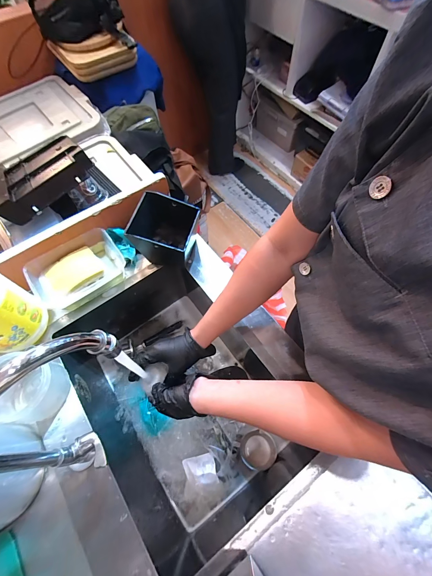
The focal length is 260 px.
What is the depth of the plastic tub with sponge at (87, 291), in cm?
54.0
